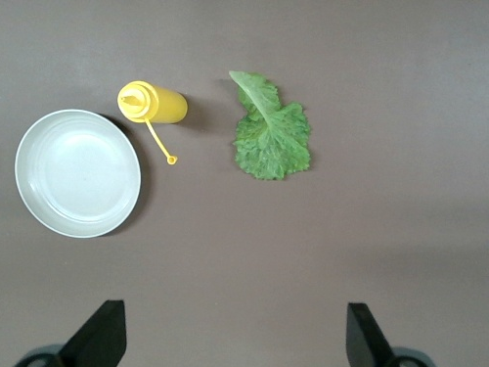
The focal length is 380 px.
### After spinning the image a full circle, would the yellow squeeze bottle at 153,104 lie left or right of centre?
left

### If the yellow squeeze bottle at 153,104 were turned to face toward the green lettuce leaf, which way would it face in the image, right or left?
right

